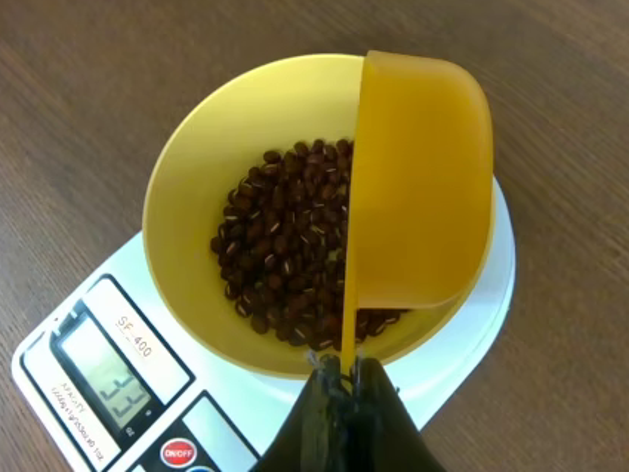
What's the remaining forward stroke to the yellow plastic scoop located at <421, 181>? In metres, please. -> Close to 0.03 metres.
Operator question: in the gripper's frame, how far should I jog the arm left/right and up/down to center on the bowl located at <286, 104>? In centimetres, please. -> It's 3 centimetres left and 3 centimetres up in the gripper's frame.
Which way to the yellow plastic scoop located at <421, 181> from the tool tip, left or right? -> I'd say right.
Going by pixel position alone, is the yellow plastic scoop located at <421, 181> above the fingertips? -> Yes.
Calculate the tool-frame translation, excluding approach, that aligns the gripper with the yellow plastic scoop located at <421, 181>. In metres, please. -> Move 0.02 metres right and 0.03 metres up.
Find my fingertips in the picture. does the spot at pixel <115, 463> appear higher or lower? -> The spot at pixel <115, 463> is lower in the picture.
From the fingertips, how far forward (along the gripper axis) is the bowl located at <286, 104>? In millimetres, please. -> Looks like 125 millimetres.
